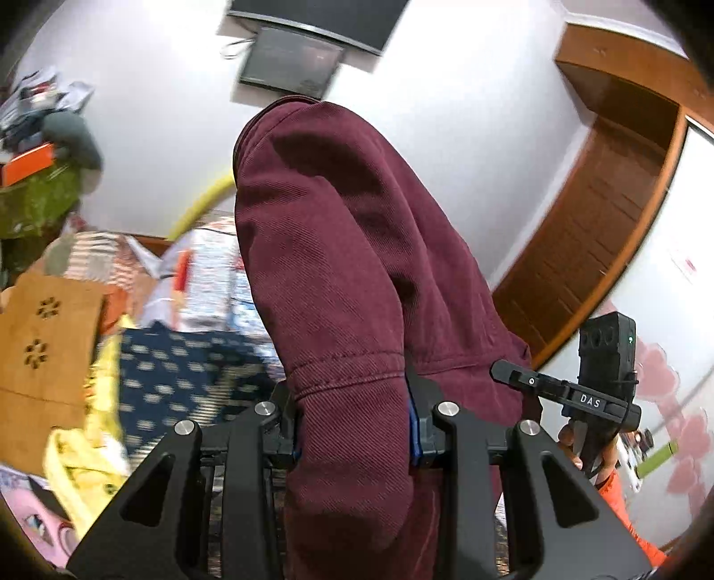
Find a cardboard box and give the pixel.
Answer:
(45, 339)

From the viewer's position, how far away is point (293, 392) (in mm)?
82

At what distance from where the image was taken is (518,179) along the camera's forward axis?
1606mm

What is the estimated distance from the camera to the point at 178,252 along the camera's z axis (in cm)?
53.4

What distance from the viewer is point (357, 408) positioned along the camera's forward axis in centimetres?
7.6

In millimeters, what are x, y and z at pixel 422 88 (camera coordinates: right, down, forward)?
(315, -991, 1080)

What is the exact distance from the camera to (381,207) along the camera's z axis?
124mm

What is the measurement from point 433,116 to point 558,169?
4.215 ft

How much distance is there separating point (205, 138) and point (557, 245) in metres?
2.352

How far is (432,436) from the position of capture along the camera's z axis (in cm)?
7.0

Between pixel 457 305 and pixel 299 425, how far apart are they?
14.7 centimetres

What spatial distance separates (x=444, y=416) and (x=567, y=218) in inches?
88.67

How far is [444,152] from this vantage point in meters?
1.357

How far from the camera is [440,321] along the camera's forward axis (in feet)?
0.536

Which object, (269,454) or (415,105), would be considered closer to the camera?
(269,454)

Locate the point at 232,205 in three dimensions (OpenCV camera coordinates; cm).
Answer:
(-63.7, -41.2, 123.3)

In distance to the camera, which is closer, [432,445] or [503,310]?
[432,445]

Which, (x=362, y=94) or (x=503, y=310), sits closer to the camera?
(x=362, y=94)
